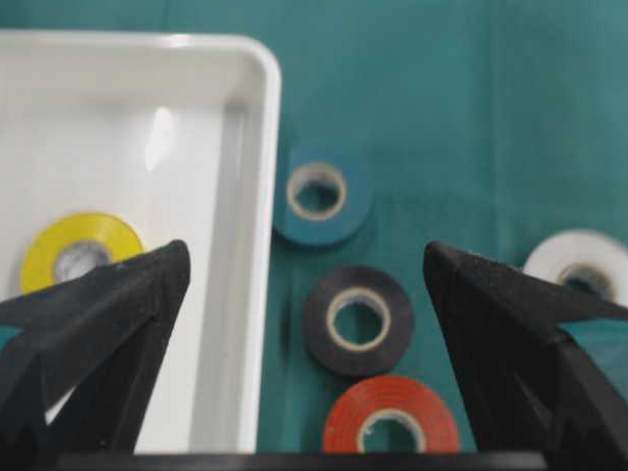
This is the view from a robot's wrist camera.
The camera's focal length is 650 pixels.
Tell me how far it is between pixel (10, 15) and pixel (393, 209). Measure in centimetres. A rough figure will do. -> About 32 cm, straight-line.
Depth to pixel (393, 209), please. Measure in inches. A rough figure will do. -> It's roughly 17 in from the lens.
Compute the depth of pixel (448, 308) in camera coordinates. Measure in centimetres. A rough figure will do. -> Looks like 15 cm.
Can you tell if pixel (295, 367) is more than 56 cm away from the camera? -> no
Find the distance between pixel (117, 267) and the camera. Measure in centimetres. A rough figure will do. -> The camera is 14 cm from pixel (117, 267).
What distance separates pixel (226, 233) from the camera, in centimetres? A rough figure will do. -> It's 42 cm away.
